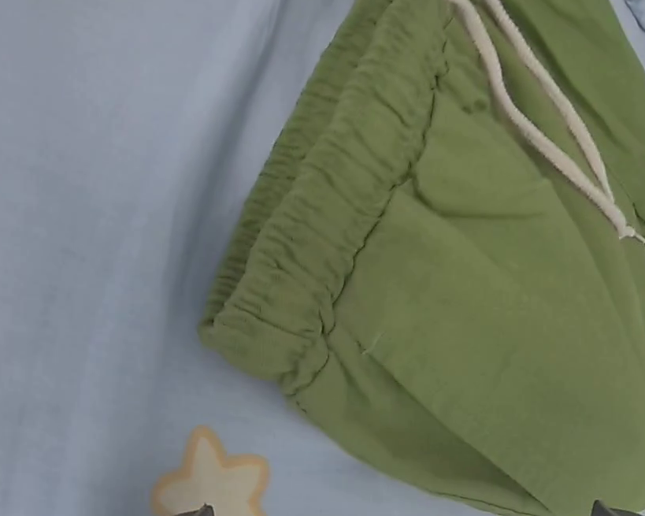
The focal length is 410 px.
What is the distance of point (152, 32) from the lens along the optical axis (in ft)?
0.379

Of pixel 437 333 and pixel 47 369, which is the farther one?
pixel 437 333

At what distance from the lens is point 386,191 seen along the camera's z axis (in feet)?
0.396

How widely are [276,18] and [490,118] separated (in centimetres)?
8.9

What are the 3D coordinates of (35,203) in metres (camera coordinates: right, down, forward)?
(-0.070, -0.015, 0.092)

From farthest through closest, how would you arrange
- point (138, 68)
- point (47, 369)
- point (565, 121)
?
point (565, 121)
point (138, 68)
point (47, 369)

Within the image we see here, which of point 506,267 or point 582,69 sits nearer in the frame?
point 506,267

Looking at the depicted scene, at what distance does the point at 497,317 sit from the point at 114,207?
0.386 ft

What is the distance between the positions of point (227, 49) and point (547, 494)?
8.09 inches

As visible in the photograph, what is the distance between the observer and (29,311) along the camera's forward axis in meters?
0.087

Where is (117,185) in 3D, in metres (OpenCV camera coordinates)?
(-0.053, -0.019, 0.104)

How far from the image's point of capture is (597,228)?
193 millimetres

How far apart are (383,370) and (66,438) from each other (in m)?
0.086

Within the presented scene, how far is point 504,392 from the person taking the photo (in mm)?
128

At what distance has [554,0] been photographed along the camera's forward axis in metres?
0.190

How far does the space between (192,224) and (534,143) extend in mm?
161

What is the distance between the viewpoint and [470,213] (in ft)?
0.426

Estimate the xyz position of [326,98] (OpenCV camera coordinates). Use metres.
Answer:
(0.000, -0.049, 0.123)

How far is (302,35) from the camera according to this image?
14.5 centimetres

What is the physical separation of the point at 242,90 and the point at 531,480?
17.5 cm

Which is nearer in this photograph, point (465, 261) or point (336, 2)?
point (465, 261)

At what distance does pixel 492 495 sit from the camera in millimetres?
129

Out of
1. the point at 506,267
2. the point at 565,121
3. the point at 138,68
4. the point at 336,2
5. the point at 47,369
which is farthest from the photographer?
the point at 565,121
